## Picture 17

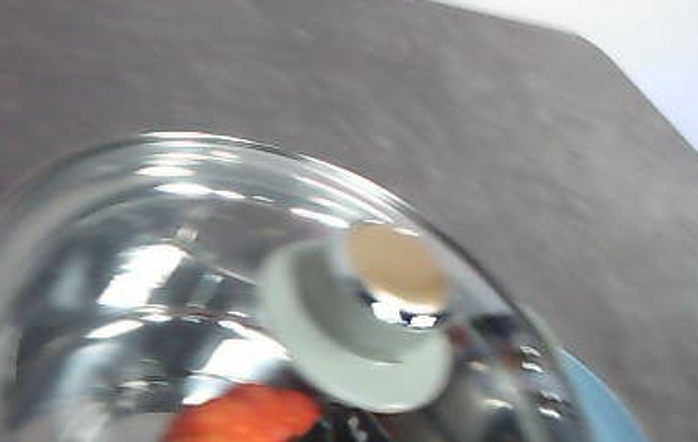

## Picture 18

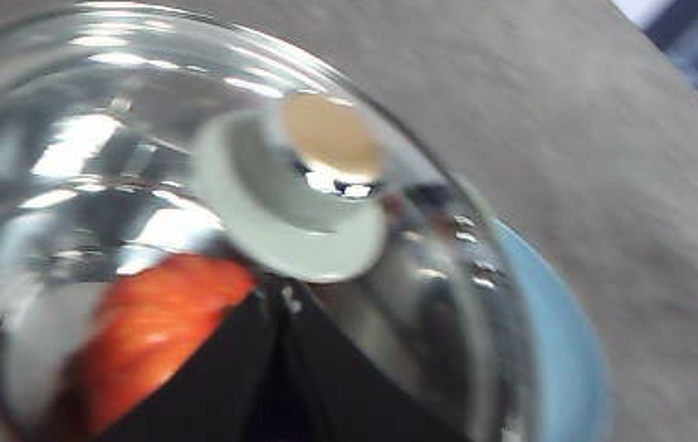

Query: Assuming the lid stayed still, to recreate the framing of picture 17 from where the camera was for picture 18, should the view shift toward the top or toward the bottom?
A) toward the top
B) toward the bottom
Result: A
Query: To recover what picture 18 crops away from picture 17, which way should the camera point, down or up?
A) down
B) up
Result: B
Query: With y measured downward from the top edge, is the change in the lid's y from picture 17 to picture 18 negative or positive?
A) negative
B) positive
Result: A
